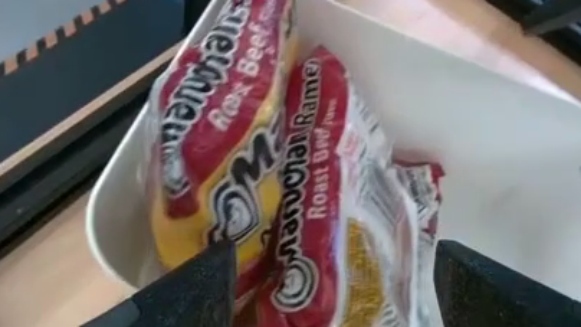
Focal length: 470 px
(1) Pixel column 276, row 304 vs pixel column 528, row 296, which is nearer the lens? Format: JSON
Solution: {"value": "pixel column 528, row 296"}
(2) Can you tell if pixel column 107, row 317 is more than 2.9 centimeters away from the camera? Format: JSON
Solution: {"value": true}
(3) distance from camera to pixel column 265, row 298, in cm? Roughly is fine. Format: JSON
Solution: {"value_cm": 13}
(4) How far away does pixel column 166, row 149 sit from the point where this was shot, in cm? Roughly is fine. Format: JSON
Solution: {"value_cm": 11}
(5) Estimate the camera's range to pixel column 111, row 213. (in cm) Roughly is fine. Format: JSON
Solution: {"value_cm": 13}
